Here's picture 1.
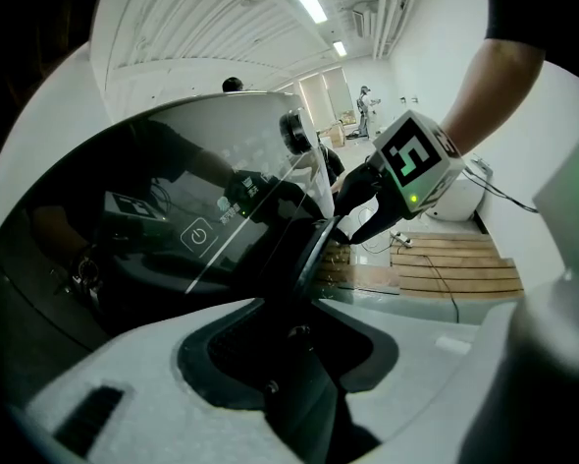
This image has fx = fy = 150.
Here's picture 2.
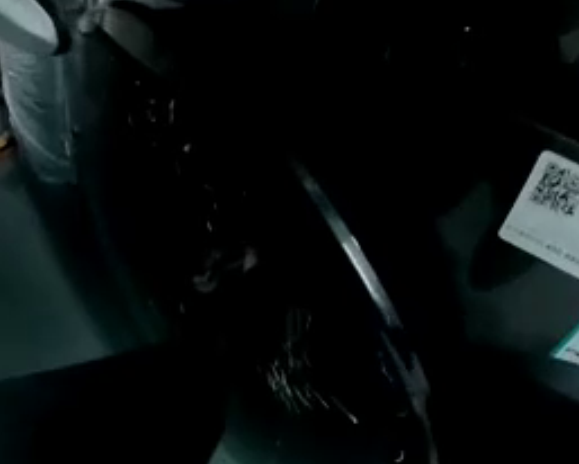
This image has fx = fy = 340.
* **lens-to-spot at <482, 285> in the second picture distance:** 12 centimetres.
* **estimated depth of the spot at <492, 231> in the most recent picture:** 11 centimetres.
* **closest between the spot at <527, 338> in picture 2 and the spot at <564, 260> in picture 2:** The spot at <564, 260> in picture 2.
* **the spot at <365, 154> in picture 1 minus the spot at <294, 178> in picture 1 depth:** 278 centimetres.
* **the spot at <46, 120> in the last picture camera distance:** 65 centimetres.
